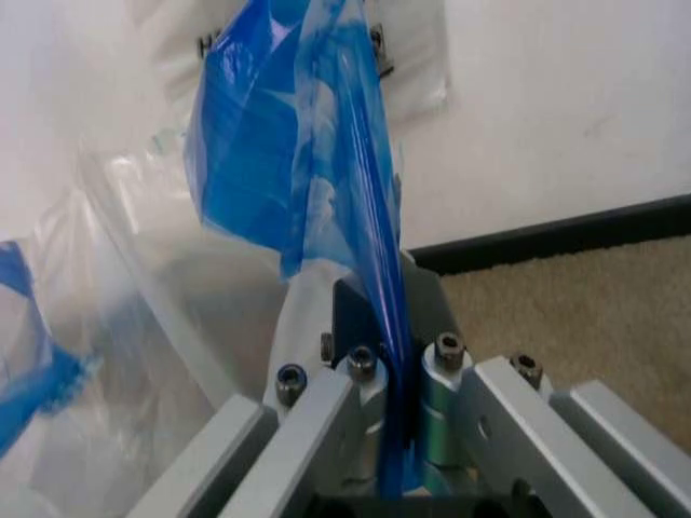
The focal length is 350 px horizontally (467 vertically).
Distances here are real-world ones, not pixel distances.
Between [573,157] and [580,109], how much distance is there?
50 mm

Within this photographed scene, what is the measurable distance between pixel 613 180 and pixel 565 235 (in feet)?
0.253

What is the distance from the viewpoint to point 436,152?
44.6 centimetres

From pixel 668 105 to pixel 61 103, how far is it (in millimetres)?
733

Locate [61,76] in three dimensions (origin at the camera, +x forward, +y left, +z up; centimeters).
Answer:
(41.8, 34.2, 17.0)

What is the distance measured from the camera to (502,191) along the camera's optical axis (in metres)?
0.472

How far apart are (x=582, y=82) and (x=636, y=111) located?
3.02 inches

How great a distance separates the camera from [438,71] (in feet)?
1.259

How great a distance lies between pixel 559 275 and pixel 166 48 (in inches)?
21.54

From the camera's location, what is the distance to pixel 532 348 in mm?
453

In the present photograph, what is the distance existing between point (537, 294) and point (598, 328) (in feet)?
0.258

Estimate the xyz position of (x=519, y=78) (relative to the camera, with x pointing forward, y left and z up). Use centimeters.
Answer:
(39.0, -19.8, 15.5)

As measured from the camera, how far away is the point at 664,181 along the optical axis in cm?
45.2

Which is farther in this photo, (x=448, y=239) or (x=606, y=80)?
(x=448, y=239)

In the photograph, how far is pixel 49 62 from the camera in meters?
0.410

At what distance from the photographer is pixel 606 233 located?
1.612 ft

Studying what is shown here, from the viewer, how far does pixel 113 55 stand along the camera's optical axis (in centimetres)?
40.1

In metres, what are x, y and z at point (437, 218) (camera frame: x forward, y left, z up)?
(0.503, -0.135, 0.048)

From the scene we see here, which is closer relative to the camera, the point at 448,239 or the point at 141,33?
the point at 141,33

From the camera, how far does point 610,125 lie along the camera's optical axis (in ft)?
1.361
